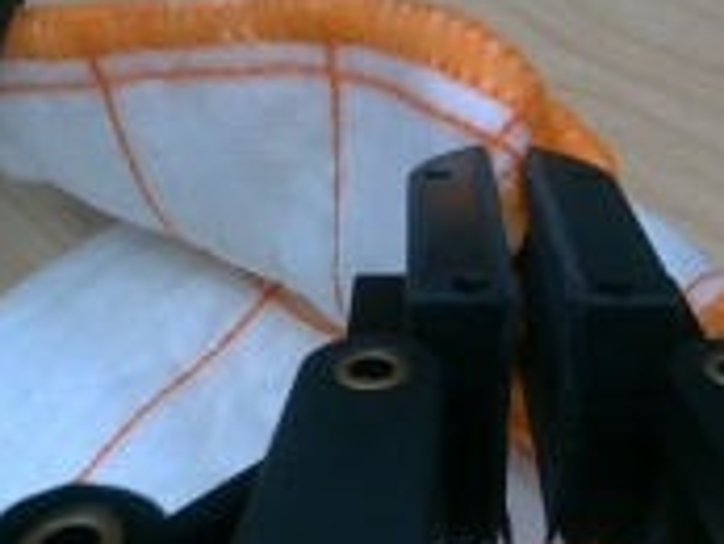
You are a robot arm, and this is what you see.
What is the distance between the camera and the cloth @ (219,161) in cm? Just the number.
Answer:
15.3
With the point at (462,341) as zero, what's the depth of the point at (399,52) in cm? Just the number.
Answer:
2.9
what is distance of the point at (169,533) to the camera
Give it in cm. Just the number.
Answer:
6.1
distance camera the point at (14,491)
Give it in cm. Just the number.
Answer:
17.6
